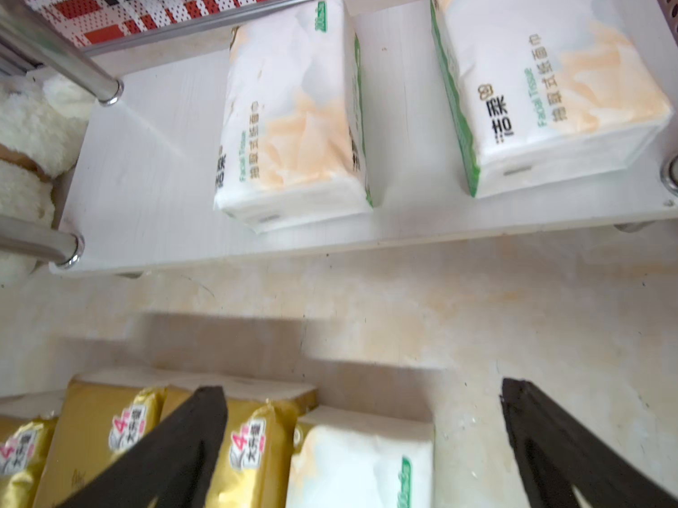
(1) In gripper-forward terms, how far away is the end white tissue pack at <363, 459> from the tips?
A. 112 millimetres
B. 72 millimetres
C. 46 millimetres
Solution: C.
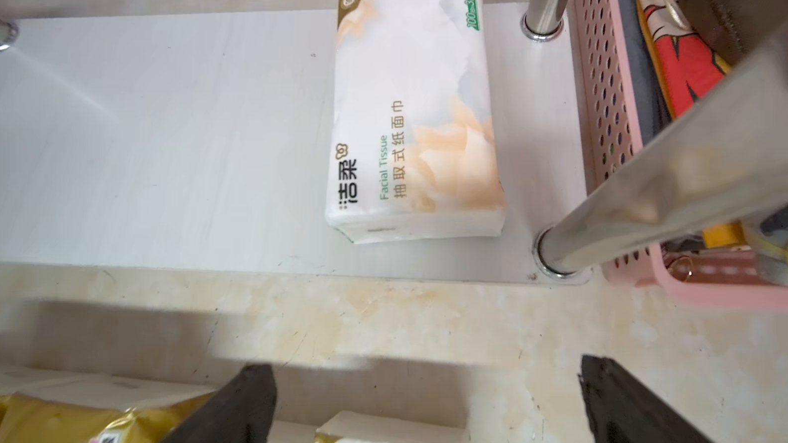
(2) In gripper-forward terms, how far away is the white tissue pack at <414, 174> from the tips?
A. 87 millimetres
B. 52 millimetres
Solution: A.
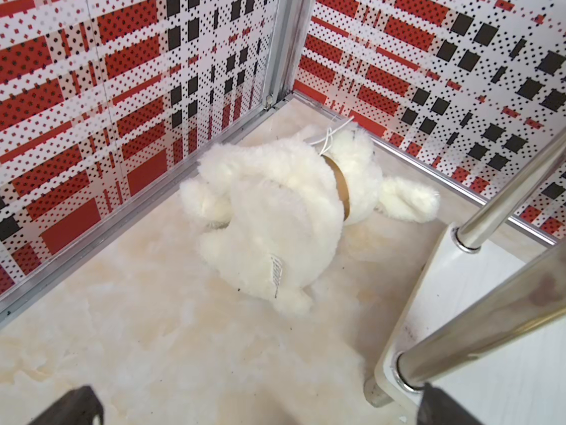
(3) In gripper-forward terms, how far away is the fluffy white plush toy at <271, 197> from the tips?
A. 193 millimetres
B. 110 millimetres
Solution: A.
